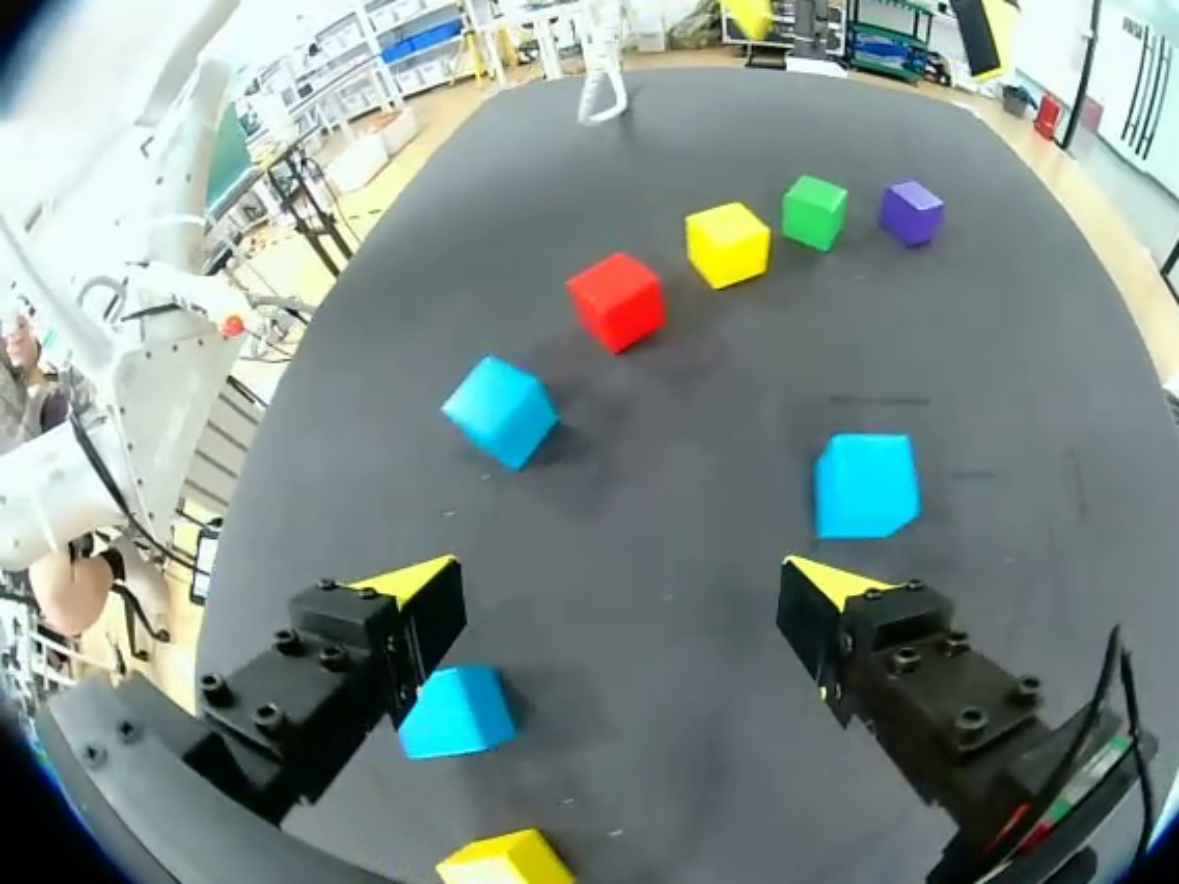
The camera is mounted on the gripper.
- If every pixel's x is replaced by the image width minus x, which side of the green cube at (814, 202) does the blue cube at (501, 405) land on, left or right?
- Right.
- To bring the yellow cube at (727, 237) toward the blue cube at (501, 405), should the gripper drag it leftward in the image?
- Yes.
